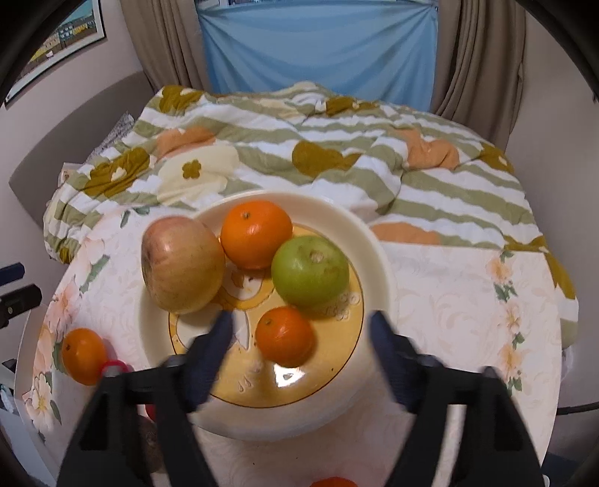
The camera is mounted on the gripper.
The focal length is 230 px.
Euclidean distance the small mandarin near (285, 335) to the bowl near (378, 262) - 82 mm
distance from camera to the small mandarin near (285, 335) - 129 mm
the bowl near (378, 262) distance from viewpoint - 158 mm
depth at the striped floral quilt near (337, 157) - 535 mm
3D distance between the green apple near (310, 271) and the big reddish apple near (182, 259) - 78 mm
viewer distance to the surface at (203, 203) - 532 mm
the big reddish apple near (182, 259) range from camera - 127 mm
